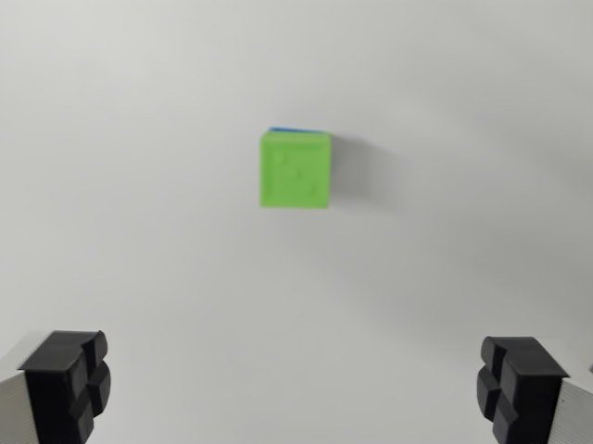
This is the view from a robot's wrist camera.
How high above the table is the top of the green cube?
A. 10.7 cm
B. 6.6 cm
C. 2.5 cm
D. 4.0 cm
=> A
